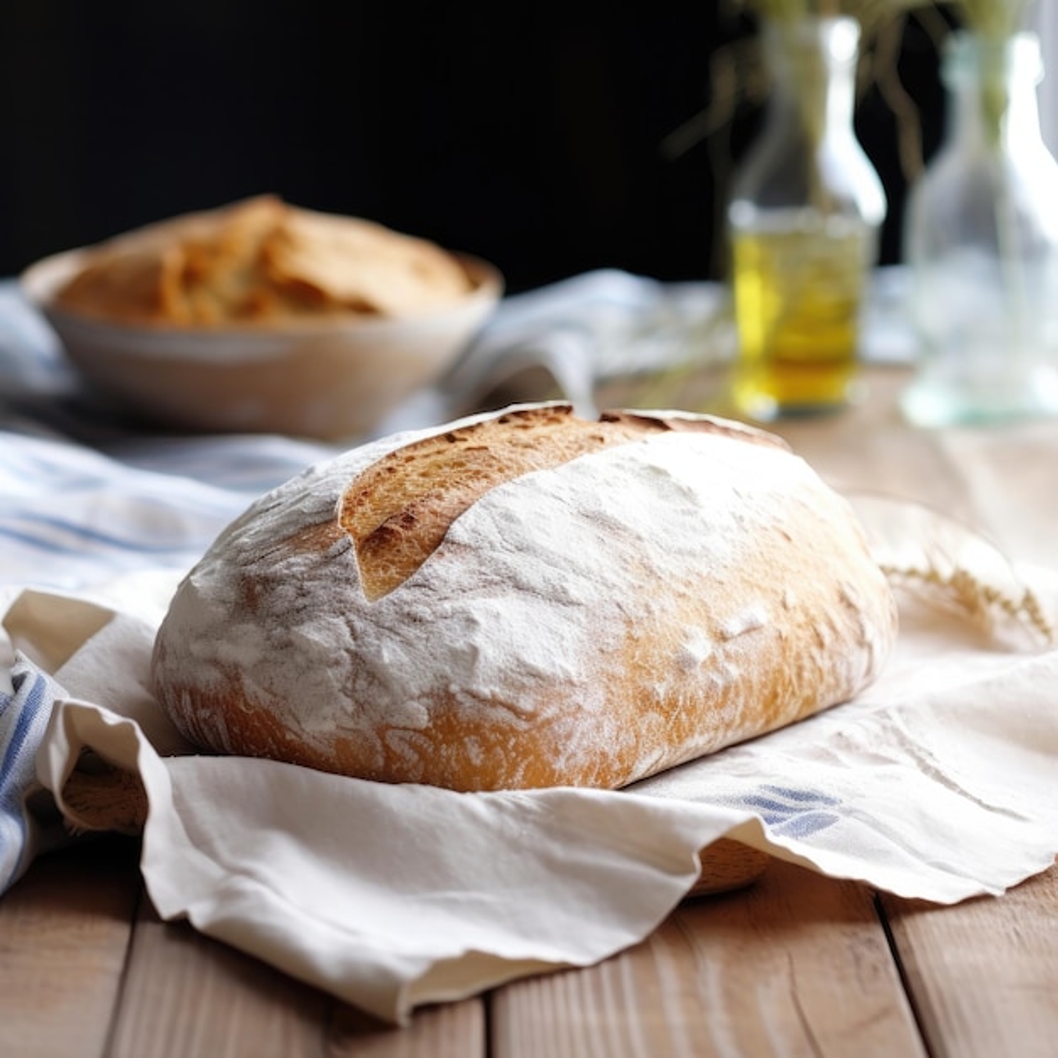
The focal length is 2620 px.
the clear glass bottle @ (803, 227) depth value: 123.2 cm
the dried wheat stalk @ (954, 570) camera range: 93.6 cm
nearest to cam (the loaf of bread @ (528, 602)|the dried plant stem @ (976, 597)): the loaf of bread
depth to the spot at pixel (132, 747): 76.1 cm
3D distance between the loaf of bread @ (528, 602) and the dried plant stem @ (976, 597): 21.4 cm
closest to lens, the spot at pixel (174, 453) or the spot at pixel (132, 666): the spot at pixel (132, 666)
the spot at pixel (105, 430) distance from viewpoint: 127.1 cm
